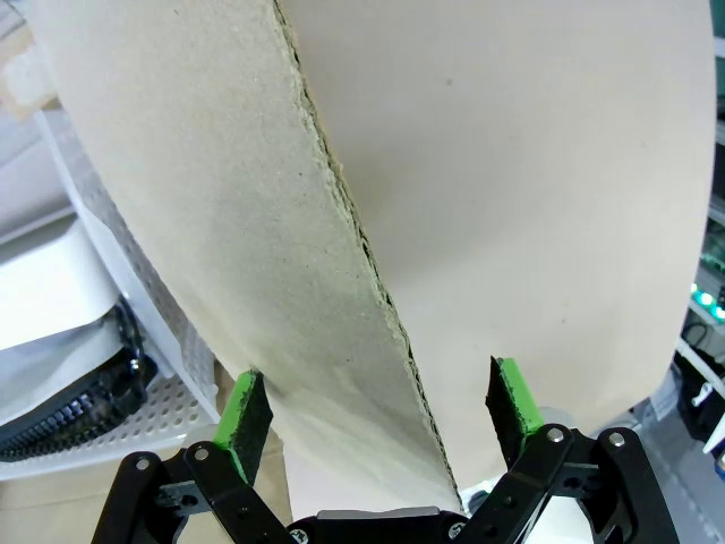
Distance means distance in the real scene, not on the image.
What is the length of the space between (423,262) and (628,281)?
23.5cm

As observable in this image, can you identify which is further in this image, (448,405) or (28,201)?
(448,405)

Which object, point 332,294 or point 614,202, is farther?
point 614,202

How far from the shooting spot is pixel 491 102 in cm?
24.5

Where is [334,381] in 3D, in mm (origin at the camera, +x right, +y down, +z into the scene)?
(-9, 31, 127)

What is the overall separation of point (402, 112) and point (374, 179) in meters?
0.047

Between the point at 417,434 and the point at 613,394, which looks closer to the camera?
the point at 417,434

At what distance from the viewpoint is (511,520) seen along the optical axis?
72 millimetres

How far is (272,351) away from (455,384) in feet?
0.912

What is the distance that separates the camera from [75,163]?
0.197 metres

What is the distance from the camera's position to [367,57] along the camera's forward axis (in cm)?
21.8

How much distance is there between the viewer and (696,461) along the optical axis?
68.34 inches

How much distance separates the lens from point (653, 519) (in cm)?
6.3

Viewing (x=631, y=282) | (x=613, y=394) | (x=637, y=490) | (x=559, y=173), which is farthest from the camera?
(x=613, y=394)

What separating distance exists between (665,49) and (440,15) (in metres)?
0.212

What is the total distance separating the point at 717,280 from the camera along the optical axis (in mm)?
1120

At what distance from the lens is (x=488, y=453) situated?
1.514 feet

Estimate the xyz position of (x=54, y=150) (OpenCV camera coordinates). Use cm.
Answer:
(-18.5, -7.9, 19.1)

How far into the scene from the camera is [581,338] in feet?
1.269

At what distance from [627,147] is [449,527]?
0.327m

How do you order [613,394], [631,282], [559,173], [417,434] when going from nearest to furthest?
1. [417,434]
2. [559,173]
3. [631,282]
4. [613,394]

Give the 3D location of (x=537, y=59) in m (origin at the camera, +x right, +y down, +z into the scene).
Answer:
(0.118, -0.149, 0.234)

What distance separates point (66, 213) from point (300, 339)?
204 millimetres
